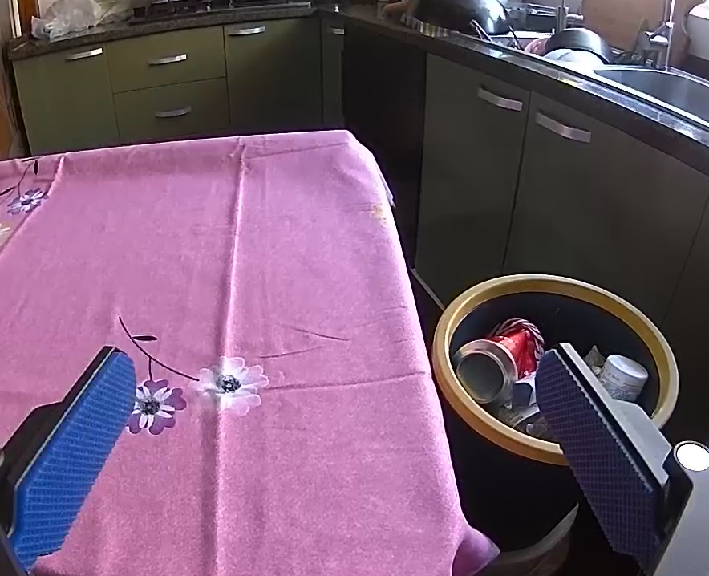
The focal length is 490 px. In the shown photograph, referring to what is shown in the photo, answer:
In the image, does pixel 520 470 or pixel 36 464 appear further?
pixel 520 470

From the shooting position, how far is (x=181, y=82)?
172.6 cm

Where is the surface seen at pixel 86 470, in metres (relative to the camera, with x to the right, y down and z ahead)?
(-0.054, 0.040, 0.087)

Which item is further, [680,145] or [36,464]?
[680,145]

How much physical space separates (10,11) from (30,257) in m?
1.802

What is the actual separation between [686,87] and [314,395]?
1.069 m

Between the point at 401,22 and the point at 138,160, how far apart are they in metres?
0.985

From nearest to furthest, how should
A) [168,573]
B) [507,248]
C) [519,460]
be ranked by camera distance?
[168,573] < [519,460] < [507,248]

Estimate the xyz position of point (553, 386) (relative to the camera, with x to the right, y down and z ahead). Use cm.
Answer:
(4.7, 2.4, 10.9)

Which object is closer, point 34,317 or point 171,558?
point 171,558

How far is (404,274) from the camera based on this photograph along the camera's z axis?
43.3cm

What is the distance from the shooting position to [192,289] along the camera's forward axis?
407mm

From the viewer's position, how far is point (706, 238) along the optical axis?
53.7 cm

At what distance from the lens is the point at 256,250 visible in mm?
459

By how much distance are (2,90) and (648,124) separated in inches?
77.84

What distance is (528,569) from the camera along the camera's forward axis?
50.0 cm

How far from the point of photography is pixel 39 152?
165.9 cm

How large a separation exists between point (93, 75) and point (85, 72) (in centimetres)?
3.5

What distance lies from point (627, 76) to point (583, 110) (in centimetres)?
30.4

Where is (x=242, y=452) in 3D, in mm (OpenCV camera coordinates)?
(-66, 100, 282)

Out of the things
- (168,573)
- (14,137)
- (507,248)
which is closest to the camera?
(168,573)

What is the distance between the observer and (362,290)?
0.410m

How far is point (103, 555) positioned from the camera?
8.46 inches
